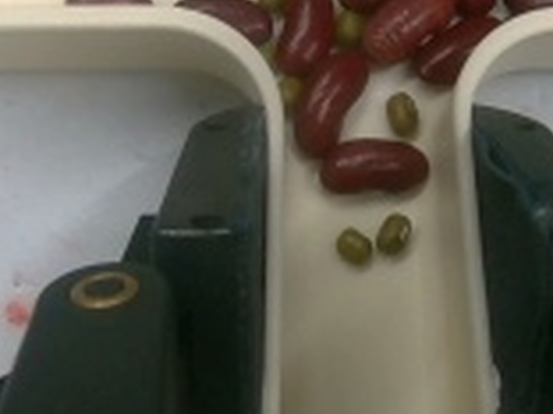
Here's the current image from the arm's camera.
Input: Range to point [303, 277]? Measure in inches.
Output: 4.0
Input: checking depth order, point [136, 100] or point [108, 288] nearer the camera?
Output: point [108, 288]
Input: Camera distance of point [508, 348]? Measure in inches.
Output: 3.3
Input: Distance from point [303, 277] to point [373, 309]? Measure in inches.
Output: 0.4
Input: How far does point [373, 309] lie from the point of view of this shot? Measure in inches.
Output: 3.9
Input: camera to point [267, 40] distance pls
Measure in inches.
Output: 4.5
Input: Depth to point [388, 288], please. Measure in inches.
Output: 4.0
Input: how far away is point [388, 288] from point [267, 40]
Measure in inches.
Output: 1.6
